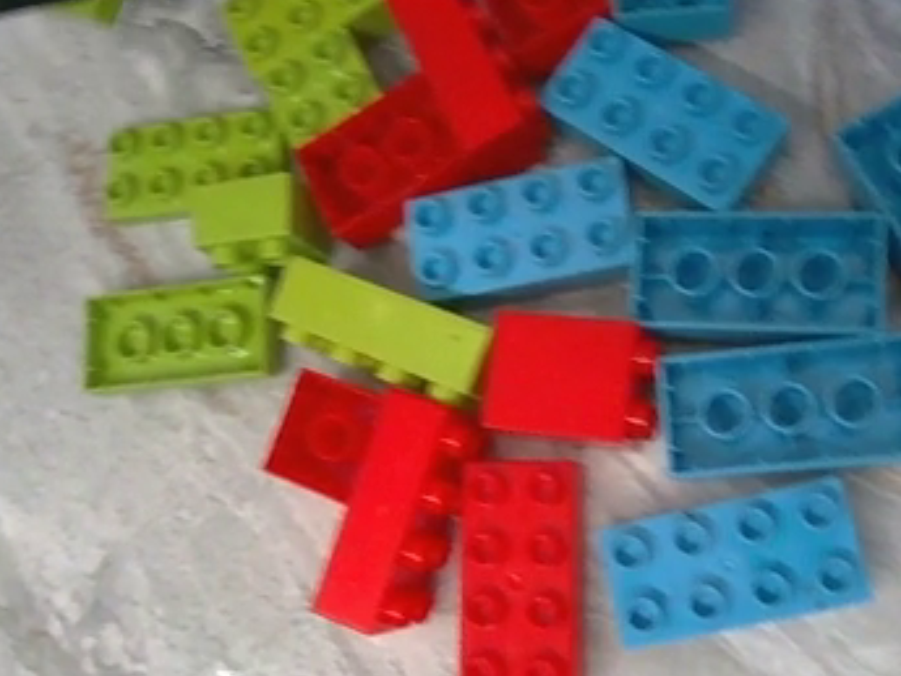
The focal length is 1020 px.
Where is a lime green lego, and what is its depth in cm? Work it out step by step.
Pixel: (369, 327)
Endpoints: (365, 368), (393, 292)
Size in pixels = √((393 − 365)² + (368 − 292)²) = 81 px
True size ≈ 2.3 cm
Distance = focal length × true size ÷ size in pixels = 1020 × 2.3 ÷ 81 = 29.0 cm
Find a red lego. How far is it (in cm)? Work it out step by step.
Pixel: (526, 538)
Endpoints: (463, 582), (581, 582)
Size in pixels = 581 − 463 = 118 px
True size ≈ 3.2 cm
Distance = focal length × true size ÷ size in pixels = 1020 × 3.2 ÷ 118 = 27.7 cm
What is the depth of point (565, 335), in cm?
26.7
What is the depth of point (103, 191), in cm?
35.1
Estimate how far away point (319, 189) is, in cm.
30.4
